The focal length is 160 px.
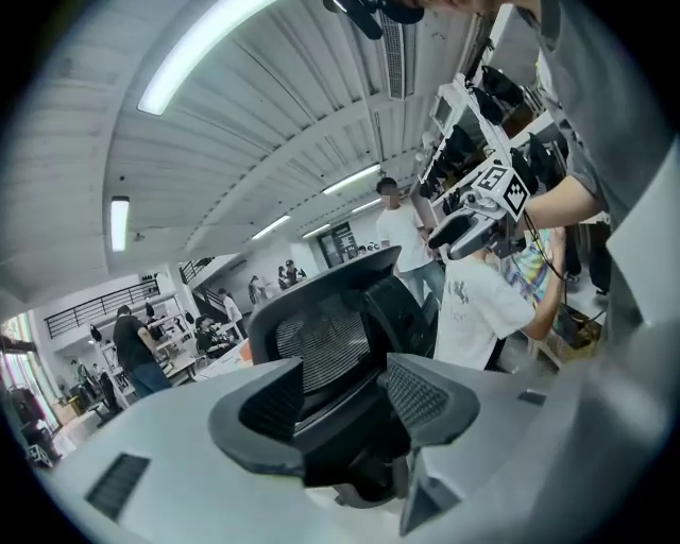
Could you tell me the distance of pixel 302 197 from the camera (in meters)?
3.645

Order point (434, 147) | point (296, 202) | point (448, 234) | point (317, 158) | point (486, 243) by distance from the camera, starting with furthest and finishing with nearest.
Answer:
point (296, 202) > point (317, 158) > point (434, 147) > point (448, 234) > point (486, 243)

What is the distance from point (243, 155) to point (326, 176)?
189.2 centimetres

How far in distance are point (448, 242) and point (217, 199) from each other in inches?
128.39

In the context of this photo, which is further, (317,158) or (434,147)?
(317,158)

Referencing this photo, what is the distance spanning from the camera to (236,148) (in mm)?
1445

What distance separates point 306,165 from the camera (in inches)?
97.76

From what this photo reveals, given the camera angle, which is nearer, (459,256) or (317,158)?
(459,256)

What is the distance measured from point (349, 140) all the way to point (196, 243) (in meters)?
3.792

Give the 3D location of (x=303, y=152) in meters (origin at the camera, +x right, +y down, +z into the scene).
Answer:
(-0.592, -1.878, 2.095)

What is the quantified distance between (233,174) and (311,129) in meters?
1.301

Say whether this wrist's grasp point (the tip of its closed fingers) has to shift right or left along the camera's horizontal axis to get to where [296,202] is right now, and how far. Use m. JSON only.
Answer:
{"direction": "left", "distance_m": 1.152}

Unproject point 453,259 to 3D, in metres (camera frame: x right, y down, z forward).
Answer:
(0.180, -0.023, 0.229)

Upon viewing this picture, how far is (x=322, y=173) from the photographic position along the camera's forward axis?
2.958 m

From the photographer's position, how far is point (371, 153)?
9.045 feet

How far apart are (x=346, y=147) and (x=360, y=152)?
1.418 ft

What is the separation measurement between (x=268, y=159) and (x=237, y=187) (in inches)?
27.93

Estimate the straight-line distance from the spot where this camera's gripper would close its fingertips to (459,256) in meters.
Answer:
0.225

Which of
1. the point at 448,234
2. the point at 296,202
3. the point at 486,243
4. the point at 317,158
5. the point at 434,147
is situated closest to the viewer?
the point at 486,243

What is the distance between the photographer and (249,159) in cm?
175.6

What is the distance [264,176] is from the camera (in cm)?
200.5

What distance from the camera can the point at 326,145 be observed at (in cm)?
210.4

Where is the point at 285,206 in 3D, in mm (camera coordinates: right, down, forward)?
(-1431, -1706, 3768)

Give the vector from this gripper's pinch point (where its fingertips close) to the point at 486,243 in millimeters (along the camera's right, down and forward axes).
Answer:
(226, -102, 96)

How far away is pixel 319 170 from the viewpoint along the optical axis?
281.0 cm
